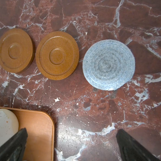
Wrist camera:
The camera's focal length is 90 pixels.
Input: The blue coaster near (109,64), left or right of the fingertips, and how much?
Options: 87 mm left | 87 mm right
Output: 87 mm right
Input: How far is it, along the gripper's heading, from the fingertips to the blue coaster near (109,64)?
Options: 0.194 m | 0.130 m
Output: 0.130 m
